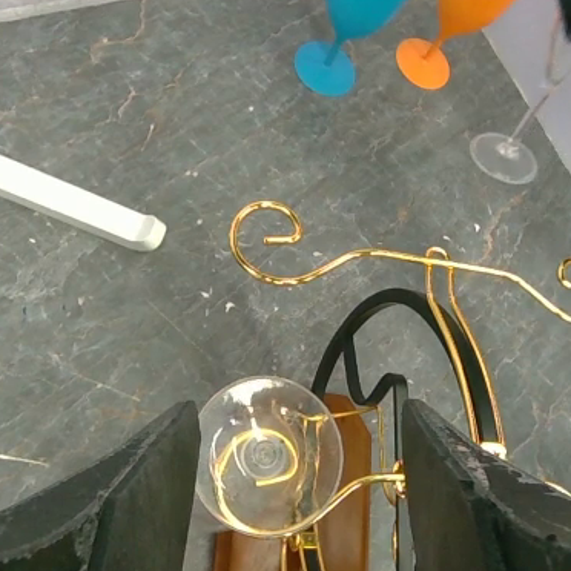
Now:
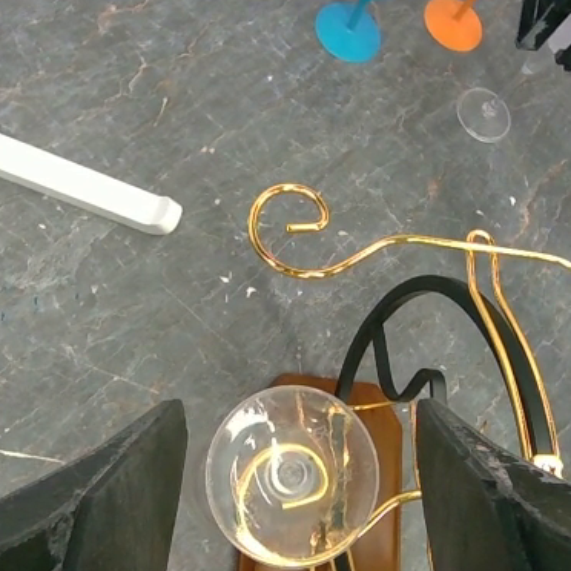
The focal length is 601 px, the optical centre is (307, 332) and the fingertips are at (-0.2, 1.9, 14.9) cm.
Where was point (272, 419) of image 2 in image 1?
[248, 405]
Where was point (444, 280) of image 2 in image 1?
[406, 292]
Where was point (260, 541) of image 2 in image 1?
[234, 513]
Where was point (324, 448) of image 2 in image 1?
[294, 433]
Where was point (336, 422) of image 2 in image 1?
[306, 412]
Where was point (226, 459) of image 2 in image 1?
[206, 439]
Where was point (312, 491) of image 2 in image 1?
[283, 471]
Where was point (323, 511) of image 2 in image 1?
[293, 489]
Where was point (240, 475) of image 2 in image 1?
[218, 453]
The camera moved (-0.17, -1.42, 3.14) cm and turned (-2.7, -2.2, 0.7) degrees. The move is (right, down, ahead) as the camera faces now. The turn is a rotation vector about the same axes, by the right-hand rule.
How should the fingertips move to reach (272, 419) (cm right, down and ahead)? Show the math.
In image 1: (248, 405)
Lens distortion: small
Without the rotation = (248, 405) rotated by (2.7, 2.2, -0.7) degrees = (272, 377)
Shift in y = 377 - 419 = -42 px
Pixels from centre = 377 - 332 = 45 px
Depth = (focal length * move down - pixels from centre * move ahead) / shift = (601 * (-1.42) - 45 * 3.14) / (-42) = (-853.42 - 141.3) / (-42) = -994.72 / (-42) = 23.7 cm
Right of the camera = (x - centre x) * depth / focal length = (272 - 307) * 23.7 / 601 = -1.4 cm
Down from the camera = (y - centre y) * depth / focal length = (419 - 332) * 23.7 / 601 = 3.4 cm
From the fingertips = (right, down, depth) - fingertips = (-1.4, 3.4, 23.7) - (-0.2, 1.9, 14.9) = (-1.2, 1.5, 8.8) cm
Would the fingertips close on that exact spot? no
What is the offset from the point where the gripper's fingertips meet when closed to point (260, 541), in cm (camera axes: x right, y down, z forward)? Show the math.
In image 1: (234, 513)
Lens distortion: small
Without the rotation = (234, 513) rotated by (2.7, 2.2, -0.7) degrees = (260, 483)
Shift in y = 483 - 541 = -58 px
Pixels from centre = 483 - 332 = 151 px
Depth = (focal length * move down - pixels from centre * move ahead) / shift = (601 * (-1.42) - 151 * 3.14) / (-58) = (-853.42 - 474.14) / (-58) = -1327.56 / (-58) = 22.9 cm
Right of the camera = (x - centre x) * depth / focal length = (260 - 307) * 22.9 / 601 = -1.8 cm
Down from the camera = (y - centre y) * depth / focal length = (541 - 332) * 22.9 / 601 = 8.0 cm
From the fingertips = (right, down, depth) - fingertips = (-1.8, 8.0, 22.9) - (-0.2, 1.9, 14.9) = (-1.6, 6.1, 8.0) cm
Would the fingertips close on that exact spot? no
